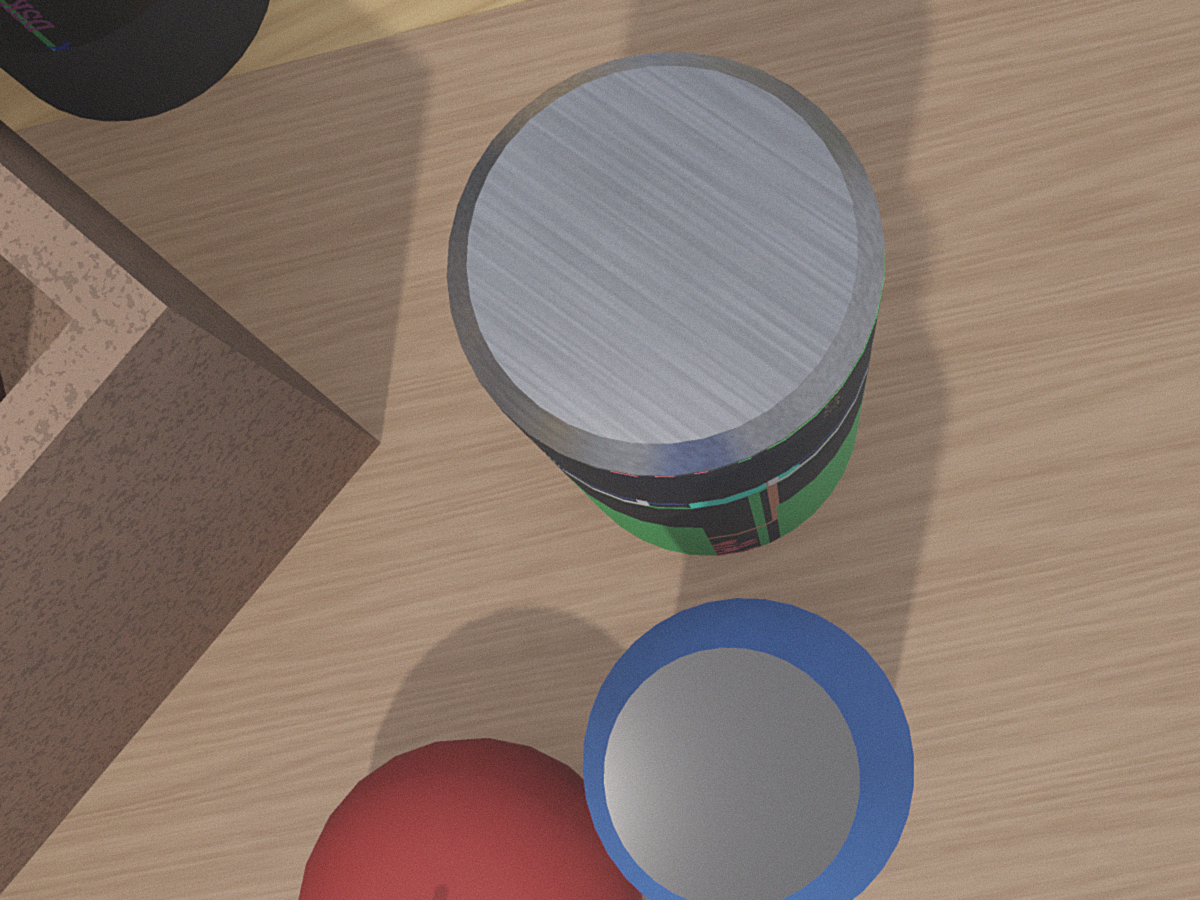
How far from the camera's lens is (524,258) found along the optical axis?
22.5 centimetres

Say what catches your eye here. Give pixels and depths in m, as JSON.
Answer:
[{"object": "can", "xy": [675, 294], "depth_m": 0.220}]

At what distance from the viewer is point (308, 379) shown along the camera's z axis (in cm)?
35.5

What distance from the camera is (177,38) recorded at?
0.348m

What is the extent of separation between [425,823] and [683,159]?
131 millimetres

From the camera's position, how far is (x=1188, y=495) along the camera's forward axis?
32.4 cm

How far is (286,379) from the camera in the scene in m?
0.296

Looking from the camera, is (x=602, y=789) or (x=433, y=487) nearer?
(x=602, y=789)

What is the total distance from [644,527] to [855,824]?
10.5cm

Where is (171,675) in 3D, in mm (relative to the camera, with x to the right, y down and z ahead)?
(-97, 51, 340)

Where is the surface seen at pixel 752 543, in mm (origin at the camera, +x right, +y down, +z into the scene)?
(32, 20, 320)

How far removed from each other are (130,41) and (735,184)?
0.180m

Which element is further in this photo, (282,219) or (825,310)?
(282,219)

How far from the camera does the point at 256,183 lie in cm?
36.6

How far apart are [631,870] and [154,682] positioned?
157 mm

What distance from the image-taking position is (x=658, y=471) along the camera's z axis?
0.220 metres

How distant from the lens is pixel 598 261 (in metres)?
0.223

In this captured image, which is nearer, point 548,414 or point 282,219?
point 548,414
